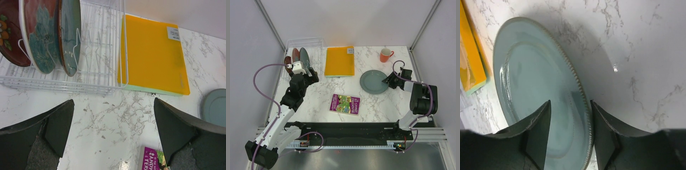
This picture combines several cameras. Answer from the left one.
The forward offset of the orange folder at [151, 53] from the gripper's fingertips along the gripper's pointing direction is 32 cm.
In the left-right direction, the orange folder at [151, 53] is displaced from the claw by 13 cm to the right.
